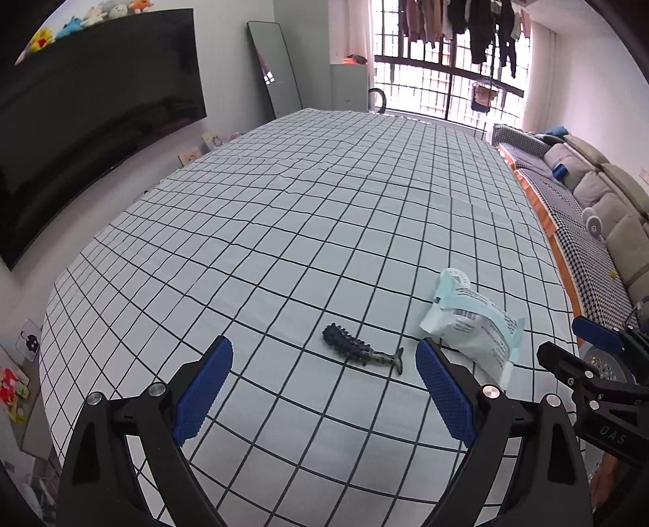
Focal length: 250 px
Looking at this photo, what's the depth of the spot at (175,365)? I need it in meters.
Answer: 0.193 meters
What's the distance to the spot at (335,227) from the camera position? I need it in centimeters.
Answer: 32.9 centimeters
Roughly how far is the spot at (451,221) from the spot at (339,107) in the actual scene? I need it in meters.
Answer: 2.140 meters
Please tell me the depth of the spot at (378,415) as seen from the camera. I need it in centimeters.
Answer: 16.5 centimeters
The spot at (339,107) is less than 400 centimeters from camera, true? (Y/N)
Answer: Y
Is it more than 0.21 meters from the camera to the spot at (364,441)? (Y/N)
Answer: N
